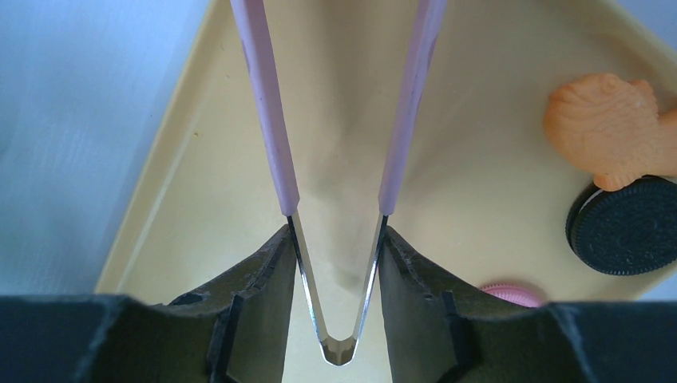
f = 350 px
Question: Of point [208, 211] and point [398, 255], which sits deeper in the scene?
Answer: I think point [208, 211].

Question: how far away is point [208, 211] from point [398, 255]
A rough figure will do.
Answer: Roughly 11 cm in a straight line.

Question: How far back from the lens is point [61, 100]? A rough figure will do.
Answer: Maybe 16 cm.

